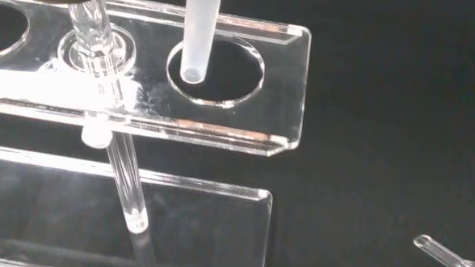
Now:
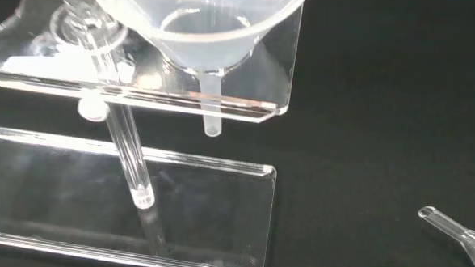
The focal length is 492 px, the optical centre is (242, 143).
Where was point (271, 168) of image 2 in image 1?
[266, 193]
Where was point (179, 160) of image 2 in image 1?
[174, 183]
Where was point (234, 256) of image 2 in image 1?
out of view
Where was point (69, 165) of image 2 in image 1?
[59, 186]
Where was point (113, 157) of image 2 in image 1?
[107, 178]
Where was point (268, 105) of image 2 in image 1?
[278, 139]
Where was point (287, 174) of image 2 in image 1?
[282, 197]
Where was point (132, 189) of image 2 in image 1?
[126, 213]
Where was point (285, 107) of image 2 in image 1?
[296, 141]
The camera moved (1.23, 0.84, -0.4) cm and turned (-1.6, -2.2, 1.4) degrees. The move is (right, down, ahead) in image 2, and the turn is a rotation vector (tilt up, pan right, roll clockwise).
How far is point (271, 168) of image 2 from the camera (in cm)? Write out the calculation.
In image 1: (266, 193)
Lens distortion: small
With the camera's turn undone = (266, 193) rotated by (1.6, 2.2, -1.4) degrees = (286, 178)
Shift in x = 286 - 271 = 15 px
Pixels from centre = 286 - 242 = 44 px
Depth = (focal length × move right - pixels from centre × move ahead) / shift = (492 × 1.23 - 44 × (-0.4)) / 15 = (605.16 - (-17.6)) / 15 = 622.76 / 15 = 41.5 cm
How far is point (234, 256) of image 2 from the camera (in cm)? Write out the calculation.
In image 1: out of view, so can't triangulate
Depth ≈ 37.0 cm
